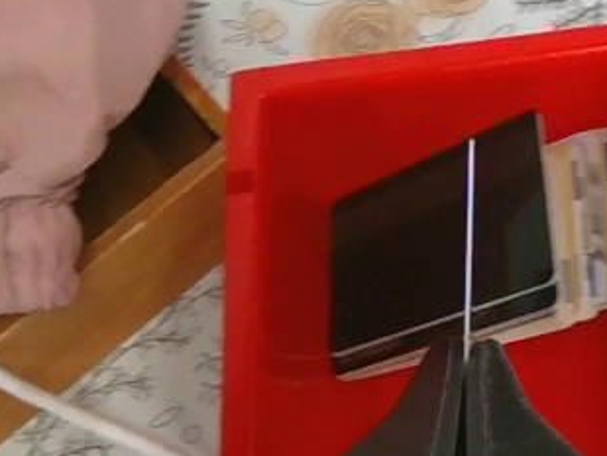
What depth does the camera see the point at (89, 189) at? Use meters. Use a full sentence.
From where the picture was taken, the point at (89, 189) is about 0.328 meters away.
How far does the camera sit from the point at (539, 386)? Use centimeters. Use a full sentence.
Measured from the camera, the point at (539, 386) is 25.9 centimeters away.
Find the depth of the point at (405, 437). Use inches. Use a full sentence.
Measured from the camera, the point at (405, 437) is 3.8 inches away.
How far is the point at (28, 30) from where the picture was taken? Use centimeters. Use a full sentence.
From where the picture was taken, the point at (28, 30) is about 24.0 centimeters away.
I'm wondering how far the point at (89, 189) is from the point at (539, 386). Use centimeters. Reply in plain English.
Straight-line distance, the point at (539, 386) to the point at (89, 189): 17.6 centimeters.
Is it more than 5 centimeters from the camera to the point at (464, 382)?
Yes.
